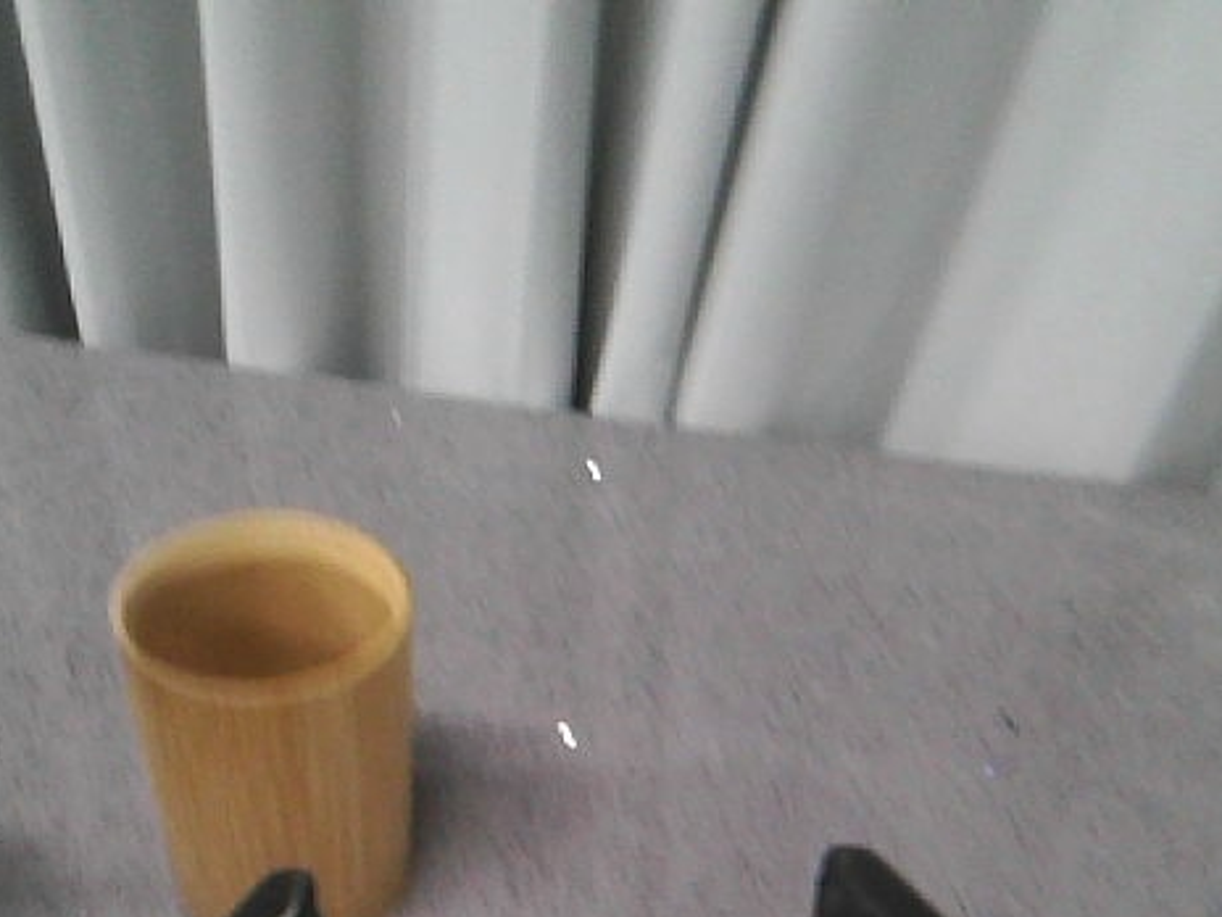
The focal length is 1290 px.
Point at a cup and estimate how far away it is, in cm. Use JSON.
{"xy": [264, 620], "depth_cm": 40.4}
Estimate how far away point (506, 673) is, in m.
0.535
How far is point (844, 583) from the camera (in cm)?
59.4
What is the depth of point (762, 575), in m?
0.593
